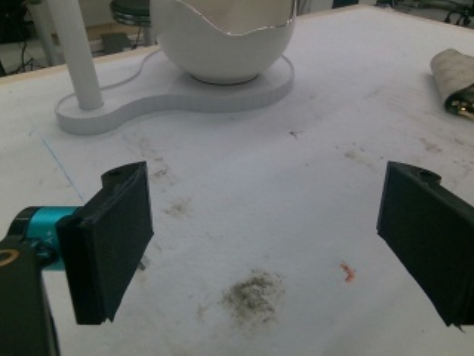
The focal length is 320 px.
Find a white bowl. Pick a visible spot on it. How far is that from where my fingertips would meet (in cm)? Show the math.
Where the fingertips would meet: pixel (264, 199), depth ~ 11.4 cm
White bowl: pixel (222, 37), depth ~ 26.1 cm
Ahead = object depth - fingertip depth = 26.1 - 11.4 = 14.7 cm
Right of the fingertips ~ -2.1 cm
Down from the fingertips ~ -12.1 cm
Straight-line distance = sqrt(ahead**2 + right**2 + down**2) = sqrt(14.7**2 + (-2.1)**2 + (-12.1)**2) = 19.2 cm
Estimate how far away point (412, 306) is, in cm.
16.0
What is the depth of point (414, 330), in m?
0.15
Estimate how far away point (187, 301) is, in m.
0.16
